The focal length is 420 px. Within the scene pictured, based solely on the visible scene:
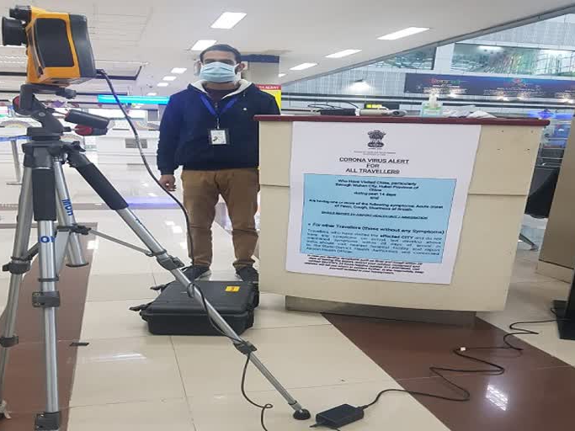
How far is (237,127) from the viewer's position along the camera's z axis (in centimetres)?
237

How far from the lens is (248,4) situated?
6207 millimetres

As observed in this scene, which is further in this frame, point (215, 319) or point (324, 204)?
point (324, 204)

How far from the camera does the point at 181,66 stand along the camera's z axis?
12.6 m

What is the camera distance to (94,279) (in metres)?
2.63

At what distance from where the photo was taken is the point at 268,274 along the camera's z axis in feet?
7.10

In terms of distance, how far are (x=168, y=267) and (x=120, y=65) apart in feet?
43.1

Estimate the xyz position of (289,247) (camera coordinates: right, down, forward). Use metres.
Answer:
(0.01, 0.16, 2.11)

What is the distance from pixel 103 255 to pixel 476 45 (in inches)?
545

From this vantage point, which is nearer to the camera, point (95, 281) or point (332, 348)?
point (332, 348)

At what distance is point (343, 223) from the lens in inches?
79.8

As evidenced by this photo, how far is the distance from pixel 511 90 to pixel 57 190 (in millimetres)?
15365

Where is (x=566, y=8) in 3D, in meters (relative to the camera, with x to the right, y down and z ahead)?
(4.01, -2.97, 5.88)

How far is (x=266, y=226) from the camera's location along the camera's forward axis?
2.12 m

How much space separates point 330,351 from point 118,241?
3.27ft

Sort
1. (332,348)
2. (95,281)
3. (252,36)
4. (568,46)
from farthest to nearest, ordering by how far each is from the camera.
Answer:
(568,46) → (252,36) → (95,281) → (332,348)

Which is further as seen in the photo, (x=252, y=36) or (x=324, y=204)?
(x=252, y=36)

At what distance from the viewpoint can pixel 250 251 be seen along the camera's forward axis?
8.52 ft

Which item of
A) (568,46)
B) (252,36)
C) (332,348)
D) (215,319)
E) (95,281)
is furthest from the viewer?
(568,46)

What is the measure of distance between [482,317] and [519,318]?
0.20 meters

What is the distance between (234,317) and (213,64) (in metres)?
1.37

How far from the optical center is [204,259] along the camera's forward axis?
2612 millimetres

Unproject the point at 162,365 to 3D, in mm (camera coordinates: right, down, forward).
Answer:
(-491, 590, 1661)
